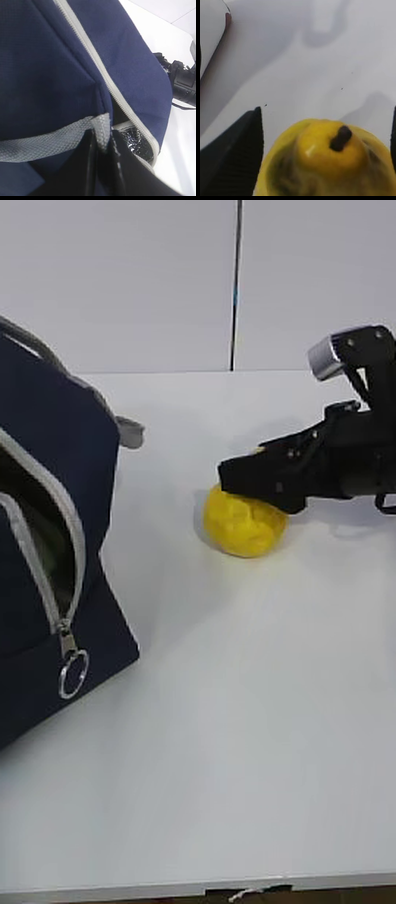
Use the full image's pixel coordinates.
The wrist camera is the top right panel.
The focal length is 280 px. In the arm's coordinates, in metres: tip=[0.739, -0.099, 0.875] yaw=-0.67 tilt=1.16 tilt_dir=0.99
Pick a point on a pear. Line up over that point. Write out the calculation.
Pear: pixel (330, 171)
Spot straight below the gripper: (346, 181)
Error right in the image ≈ 0.004 m
Error up in the image ≈ -0.026 m, after correcting for the viewing angle (in raw pixels, the point is above the landing spot)
Image right, in the arm's axes = (cos(yaw), sin(yaw)) = (cos(-0.67), sin(-0.67)) = (0.784, -0.621)
Image up, in the arm's axes = (-sin(yaw), cos(yaw)) = (0.621, 0.784)
Move = error right * image right + error up * image up = 0.004 * (0.784, -0.621) + (-0.026) * (0.621, 0.784) = (-0.013, -0.023) m
New position = tip + move = (0.739, -0.099) + (-0.013, -0.023) = (0.726, -0.122) m
Length of the move = sqrt((-0.013)^2 + (-0.023)^2) = 0.026 m
Lined up before the move (within 0.02 m)? 0.026 >= 0.02, so no
